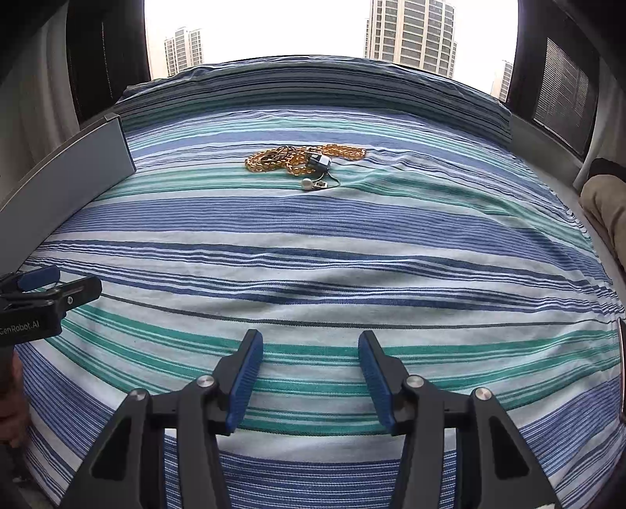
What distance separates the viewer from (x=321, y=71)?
0.408m

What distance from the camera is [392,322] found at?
0.129 metres

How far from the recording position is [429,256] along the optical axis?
0.158 meters

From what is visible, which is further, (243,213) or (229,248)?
(243,213)

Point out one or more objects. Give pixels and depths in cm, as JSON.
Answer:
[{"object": "beads", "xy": [297, 159], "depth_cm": 24.7}, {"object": "bed", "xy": [313, 242], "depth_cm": 16.8}]

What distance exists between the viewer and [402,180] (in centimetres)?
22.1

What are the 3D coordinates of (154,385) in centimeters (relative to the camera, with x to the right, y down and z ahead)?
(-8.6, 6.4, 10.1)

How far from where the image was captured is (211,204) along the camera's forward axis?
0.202 metres

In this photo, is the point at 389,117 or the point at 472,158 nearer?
the point at 472,158

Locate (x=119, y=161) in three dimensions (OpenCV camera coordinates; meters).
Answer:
(-0.273, -0.156, 0.236)

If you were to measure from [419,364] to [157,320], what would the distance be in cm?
15.6

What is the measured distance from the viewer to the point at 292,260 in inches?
6.23

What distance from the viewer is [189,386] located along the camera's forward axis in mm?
70

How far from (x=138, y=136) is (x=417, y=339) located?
0.684 m

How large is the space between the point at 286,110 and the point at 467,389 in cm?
52.3

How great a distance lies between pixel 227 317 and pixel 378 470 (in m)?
0.114

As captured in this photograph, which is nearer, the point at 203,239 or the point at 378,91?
the point at 203,239

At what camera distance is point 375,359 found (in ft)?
0.300
